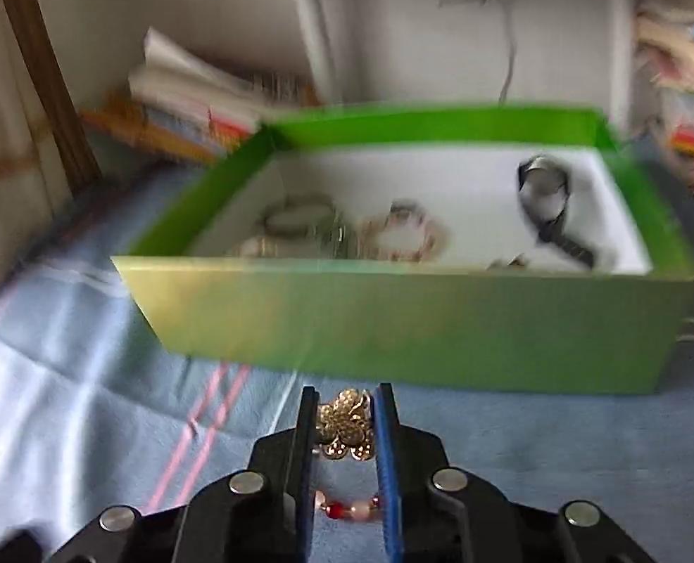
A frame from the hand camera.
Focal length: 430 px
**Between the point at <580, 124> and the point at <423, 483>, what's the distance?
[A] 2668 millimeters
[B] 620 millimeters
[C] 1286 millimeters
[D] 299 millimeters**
D

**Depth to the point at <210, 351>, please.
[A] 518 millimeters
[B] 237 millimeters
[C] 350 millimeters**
B

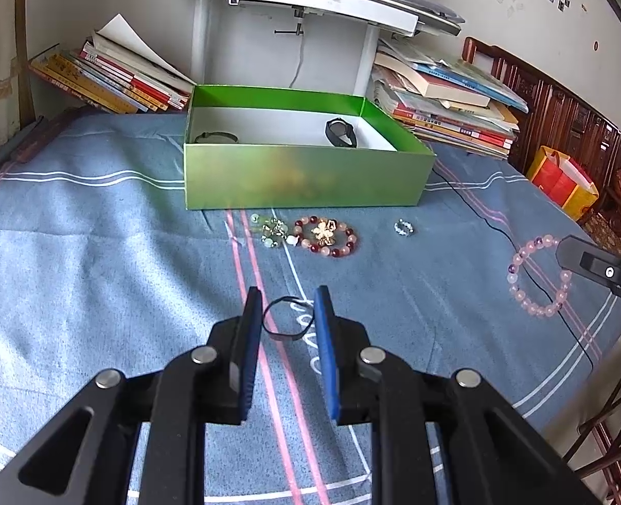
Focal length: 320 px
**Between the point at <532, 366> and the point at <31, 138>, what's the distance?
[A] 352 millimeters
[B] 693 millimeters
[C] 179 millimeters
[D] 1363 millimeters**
B

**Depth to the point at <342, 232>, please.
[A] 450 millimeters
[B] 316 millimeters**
B

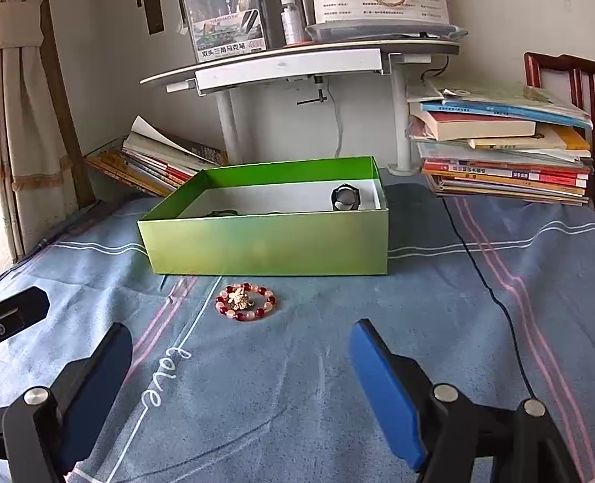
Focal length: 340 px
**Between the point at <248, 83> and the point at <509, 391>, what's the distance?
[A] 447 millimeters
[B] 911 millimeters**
A

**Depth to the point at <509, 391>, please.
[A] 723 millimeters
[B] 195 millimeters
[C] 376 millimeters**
B

